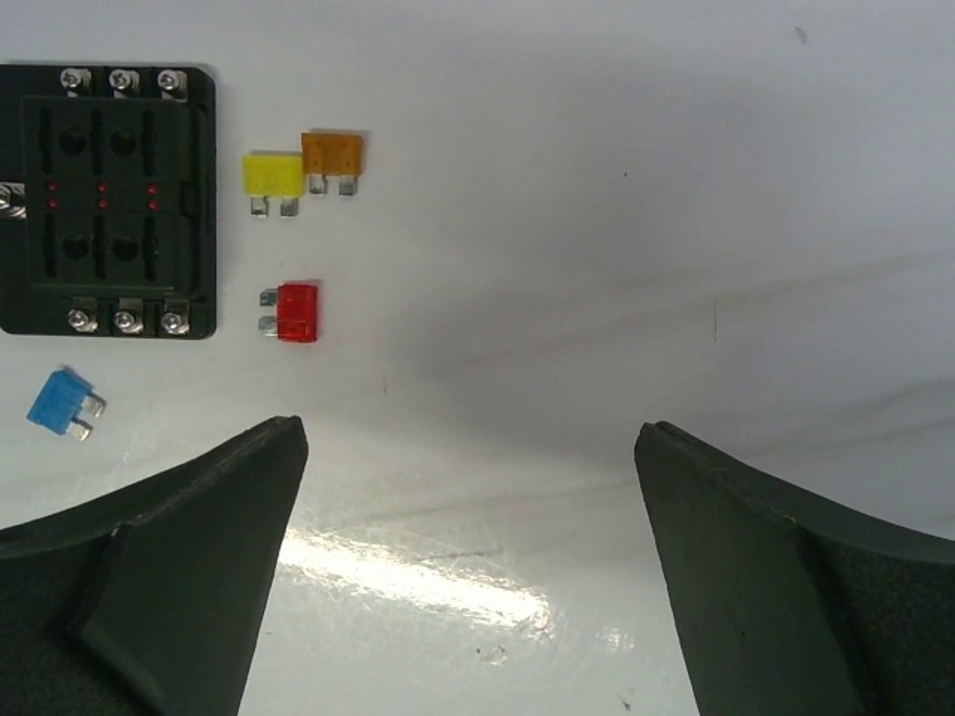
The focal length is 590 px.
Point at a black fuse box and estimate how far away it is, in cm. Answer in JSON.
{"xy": [108, 148], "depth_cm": 16.7}
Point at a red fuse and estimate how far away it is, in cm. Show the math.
Location: (293, 324)
Endpoints: (288, 284), (288, 340)
Size in the image = 340 - 284 = 56 px
Actual size: about 1.8 cm
Distance from the camera = focal length * actual size / size in the image = 590 * 1.8 / 56 = 19.0 cm
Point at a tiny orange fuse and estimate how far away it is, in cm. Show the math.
Location: (330, 155)
Endpoints: (303, 164), (363, 164)
Size in the image = 363 - 303 = 60 px
Actual size: about 1.9 cm
Distance from the camera = focal length * actual size / size in the image = 590 * 1.9 / 60 = 18.7 cm
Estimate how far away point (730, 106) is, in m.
0.182
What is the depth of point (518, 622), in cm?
19.9
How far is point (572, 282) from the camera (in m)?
0.188
